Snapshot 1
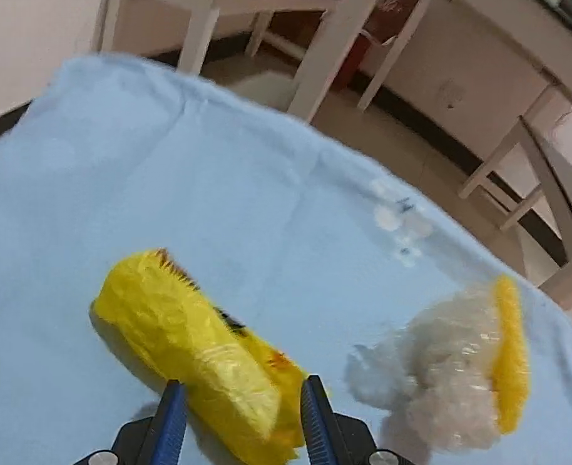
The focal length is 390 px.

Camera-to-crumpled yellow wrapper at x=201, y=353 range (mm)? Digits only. 117
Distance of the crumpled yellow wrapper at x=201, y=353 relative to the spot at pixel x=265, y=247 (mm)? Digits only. 78
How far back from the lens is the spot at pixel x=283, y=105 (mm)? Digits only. 1359
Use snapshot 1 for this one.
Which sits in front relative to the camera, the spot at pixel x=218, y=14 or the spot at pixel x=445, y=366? spot at pixel x=445, y=366
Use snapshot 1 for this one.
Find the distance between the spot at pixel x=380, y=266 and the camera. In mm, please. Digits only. 213
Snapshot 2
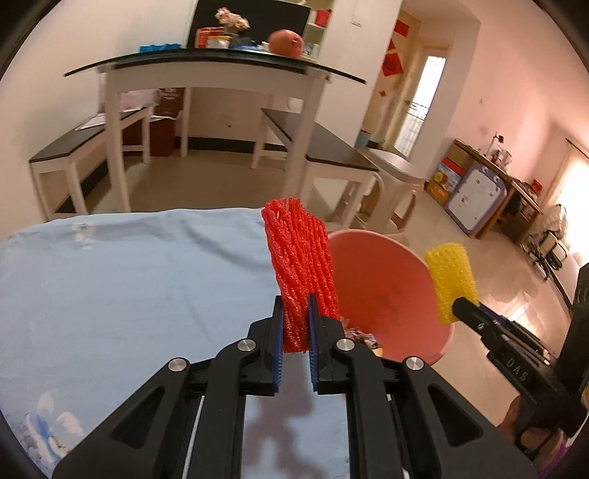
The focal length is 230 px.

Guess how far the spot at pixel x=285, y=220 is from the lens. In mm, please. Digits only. 127
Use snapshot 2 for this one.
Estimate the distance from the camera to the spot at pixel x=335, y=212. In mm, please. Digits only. 1193
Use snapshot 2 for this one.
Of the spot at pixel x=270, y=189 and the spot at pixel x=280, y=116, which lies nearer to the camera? spot at pixel x=280, y=116
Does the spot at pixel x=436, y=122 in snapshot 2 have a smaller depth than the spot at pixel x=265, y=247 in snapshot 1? No.
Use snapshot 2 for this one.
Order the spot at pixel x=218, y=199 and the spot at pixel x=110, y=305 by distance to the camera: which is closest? spot at pixel x=110, y=305
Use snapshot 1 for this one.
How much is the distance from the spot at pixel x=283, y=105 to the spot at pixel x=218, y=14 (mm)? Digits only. 662
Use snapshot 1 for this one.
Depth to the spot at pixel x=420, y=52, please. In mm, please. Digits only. 1530
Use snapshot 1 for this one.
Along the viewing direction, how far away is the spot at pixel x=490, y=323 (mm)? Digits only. 168
